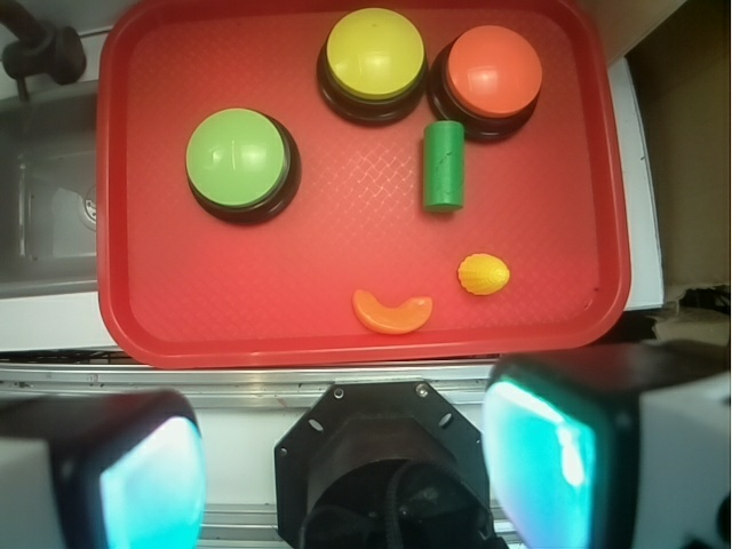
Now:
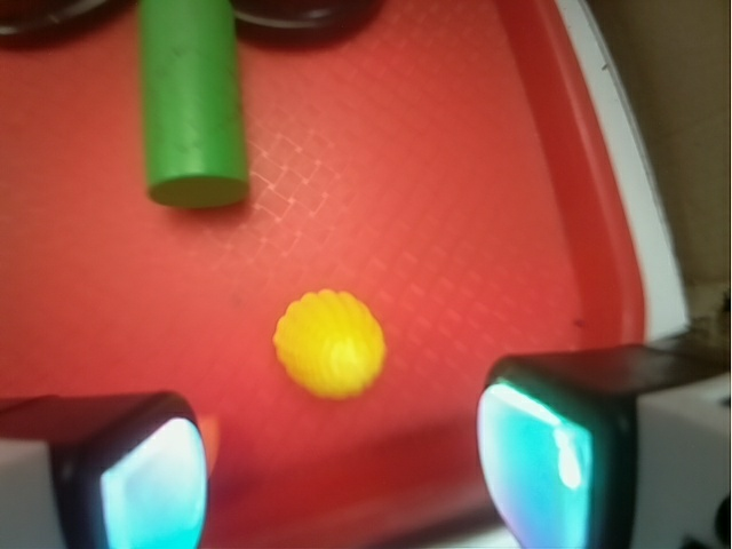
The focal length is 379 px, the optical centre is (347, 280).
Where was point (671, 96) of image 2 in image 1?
[676, 180]
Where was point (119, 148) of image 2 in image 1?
[404, 181]
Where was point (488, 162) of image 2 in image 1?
[564, 206]
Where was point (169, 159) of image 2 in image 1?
[438, 196]
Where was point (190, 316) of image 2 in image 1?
[425, 255]
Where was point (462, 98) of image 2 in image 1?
[557, 173]
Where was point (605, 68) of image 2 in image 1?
[643, 158]
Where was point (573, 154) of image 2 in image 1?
[608, 208]
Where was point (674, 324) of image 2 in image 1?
[653, 302]
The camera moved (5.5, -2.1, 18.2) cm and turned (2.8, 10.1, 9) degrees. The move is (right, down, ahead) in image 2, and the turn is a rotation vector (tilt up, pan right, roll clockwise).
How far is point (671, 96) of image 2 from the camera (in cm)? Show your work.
In image 1: (676, 180)
Lens distortion: too large to triangulate
Depth ~ 15.5 cm
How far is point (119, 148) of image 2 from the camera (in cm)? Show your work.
In image 1: (404, 181)
Lens distortion: too large to triangulate
Depth ~ 11.9 cm
